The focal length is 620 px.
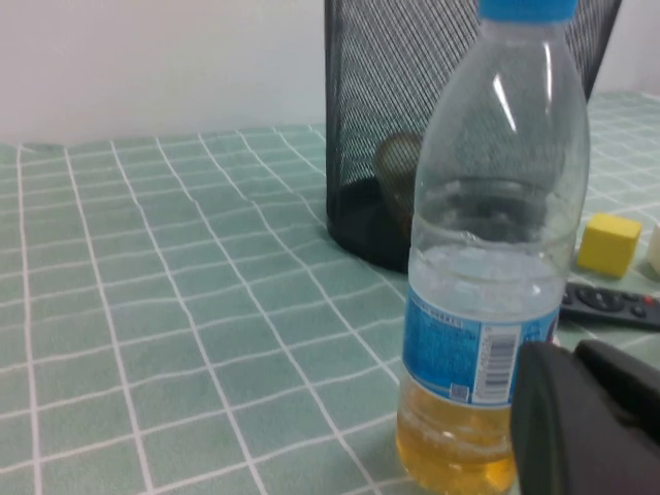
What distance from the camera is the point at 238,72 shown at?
0.736 meters

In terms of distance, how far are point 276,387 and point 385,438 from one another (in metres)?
0.068

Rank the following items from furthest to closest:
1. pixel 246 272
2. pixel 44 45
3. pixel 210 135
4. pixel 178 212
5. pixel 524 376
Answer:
1. pixel 210 135
2. pixel 44 45
3. pixel 178 212
4. pixel 246 272
5. pixel 524 376

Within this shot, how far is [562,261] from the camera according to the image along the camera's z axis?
225 mm

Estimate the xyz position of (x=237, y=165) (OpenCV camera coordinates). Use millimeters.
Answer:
(-92, -94, 646)

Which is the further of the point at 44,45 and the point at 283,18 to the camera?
the point at 283,18

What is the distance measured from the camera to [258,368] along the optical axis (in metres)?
0.360

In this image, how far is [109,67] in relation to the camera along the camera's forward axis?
0.668 m

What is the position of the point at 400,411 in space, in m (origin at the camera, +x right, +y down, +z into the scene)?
(0.034, 0.070, 0.281)

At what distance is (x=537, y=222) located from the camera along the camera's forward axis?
0.214 m

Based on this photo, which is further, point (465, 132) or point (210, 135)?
point (210, 135)

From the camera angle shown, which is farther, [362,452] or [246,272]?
[246,272]

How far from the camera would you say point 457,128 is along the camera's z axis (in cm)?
21.5

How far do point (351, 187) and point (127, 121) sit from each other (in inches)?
13.27

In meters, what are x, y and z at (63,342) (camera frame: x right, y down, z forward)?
(-0.157, 0.052, 0.374)

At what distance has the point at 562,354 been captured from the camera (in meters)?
0.103

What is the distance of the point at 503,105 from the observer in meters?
0.207

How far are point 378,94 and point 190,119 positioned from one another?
0.352 metres

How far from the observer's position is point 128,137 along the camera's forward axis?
2.337ft

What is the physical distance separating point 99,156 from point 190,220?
0.606ft

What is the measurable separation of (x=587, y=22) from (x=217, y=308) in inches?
12.18

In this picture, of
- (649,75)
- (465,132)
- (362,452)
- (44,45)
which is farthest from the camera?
(649,75)

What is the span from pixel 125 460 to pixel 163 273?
0.569 ft
